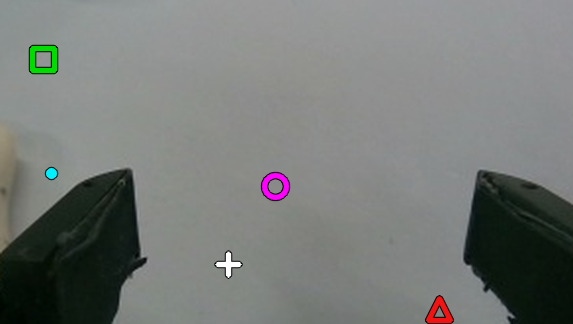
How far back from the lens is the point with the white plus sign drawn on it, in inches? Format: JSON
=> {"result_in": 6.2}
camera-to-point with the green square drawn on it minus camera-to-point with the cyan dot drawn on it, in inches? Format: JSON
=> {"result_in": 1.3}
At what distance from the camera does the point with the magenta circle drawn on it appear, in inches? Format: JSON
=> {"result_in": 6.9}
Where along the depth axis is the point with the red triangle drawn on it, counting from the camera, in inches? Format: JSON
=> {"result_in": 6.1}
